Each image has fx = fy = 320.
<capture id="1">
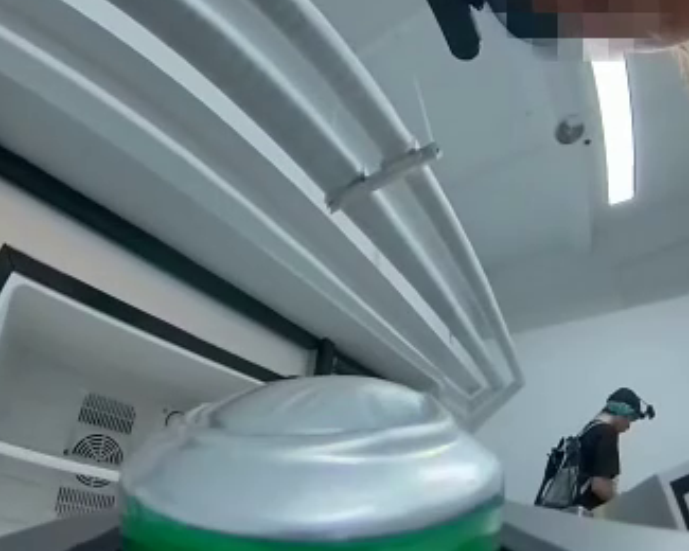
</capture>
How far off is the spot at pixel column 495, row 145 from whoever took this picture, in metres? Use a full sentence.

The camera sees the spot at pixel column 495, row 145 at a depth of 2.28 m.

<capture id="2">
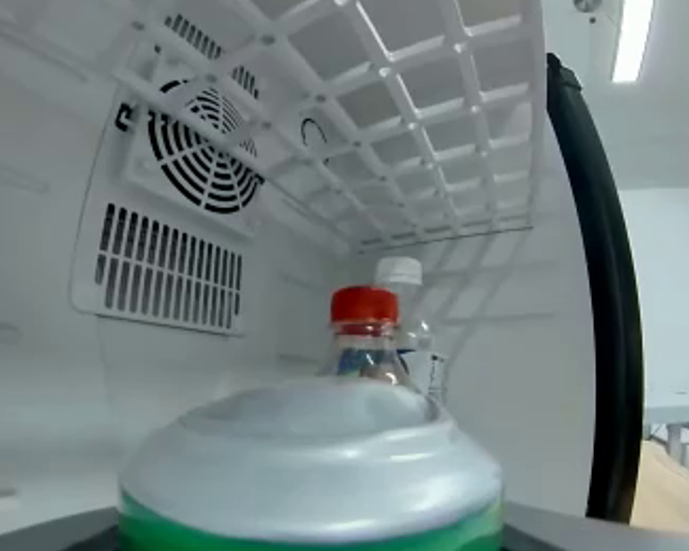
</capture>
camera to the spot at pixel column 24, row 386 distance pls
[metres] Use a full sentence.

From the viewpoint of this photo, the spot at pixel column 24, row 386 is 0.07 m away.

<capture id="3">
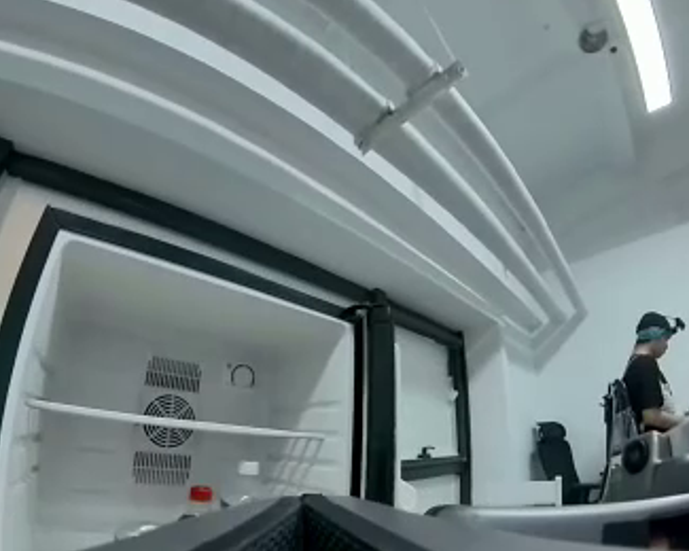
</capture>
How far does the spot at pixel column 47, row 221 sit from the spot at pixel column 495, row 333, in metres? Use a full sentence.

In the real scene, the spot at pixel column 495, row 333 and the spot at pixel column 47, row 221 are separated by 2.23 m, point to point.

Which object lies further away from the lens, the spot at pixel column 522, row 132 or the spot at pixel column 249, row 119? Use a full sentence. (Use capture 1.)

Ranking the spot at pixel column 522, row 132 and the spot at pixel column 249, row 119 by depth, the farther comes out as the spot at pixel column 522, row 132.

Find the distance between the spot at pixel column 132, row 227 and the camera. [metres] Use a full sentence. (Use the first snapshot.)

From the look of it, the spot at pixel column 132, row 227 is 0.98 m from the camera.

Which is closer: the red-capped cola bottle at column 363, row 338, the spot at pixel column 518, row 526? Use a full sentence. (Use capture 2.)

Between the red-capped cola bottle at column 363, row 338 and the spot at pixel column 518, row 526, the one that comes first in depth is the spot at pixel column 518, row 526.

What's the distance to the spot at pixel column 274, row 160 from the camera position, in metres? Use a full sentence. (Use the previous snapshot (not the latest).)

From where the picture was taken, the spot at pixel column 274, row 160 is about 0.23 m away.

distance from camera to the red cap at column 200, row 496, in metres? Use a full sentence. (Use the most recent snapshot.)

Seen from the camera, the red cap at column 200, row 496 lies at a depth of 0.31 m.

